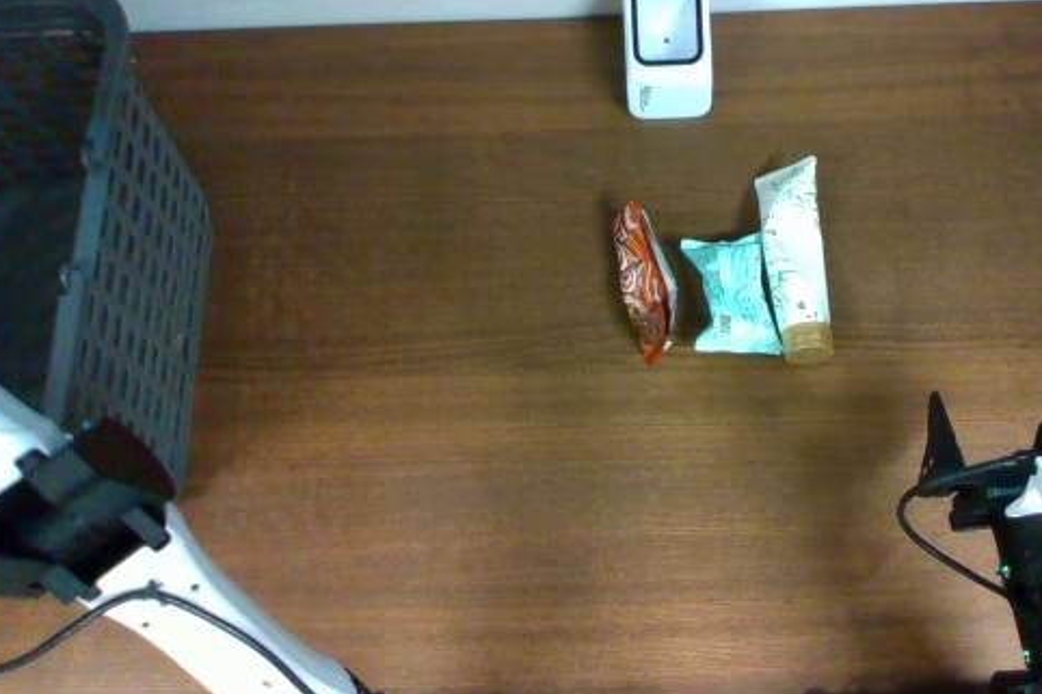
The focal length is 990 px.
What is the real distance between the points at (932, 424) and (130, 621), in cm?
56.3
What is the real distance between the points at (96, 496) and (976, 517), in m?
0.57
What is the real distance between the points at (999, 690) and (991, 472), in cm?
16.3
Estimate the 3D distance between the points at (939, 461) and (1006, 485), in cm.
4.8
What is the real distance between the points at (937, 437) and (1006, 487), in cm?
5.9
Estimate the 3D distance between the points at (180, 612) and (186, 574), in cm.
2.5
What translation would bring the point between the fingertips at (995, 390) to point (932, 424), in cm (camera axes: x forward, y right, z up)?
-0.7, -5.1, -2.6
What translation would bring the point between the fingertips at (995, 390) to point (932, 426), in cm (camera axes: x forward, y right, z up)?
-0.7, -5.1, -2.8
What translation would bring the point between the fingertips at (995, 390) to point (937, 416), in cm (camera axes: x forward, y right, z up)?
-2.7, -5.3, -1.7
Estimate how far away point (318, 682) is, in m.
0.66
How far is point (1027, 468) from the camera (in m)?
0.70
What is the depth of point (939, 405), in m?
0.75
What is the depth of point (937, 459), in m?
0.71
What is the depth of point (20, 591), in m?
0.54
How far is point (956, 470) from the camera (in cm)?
70.5
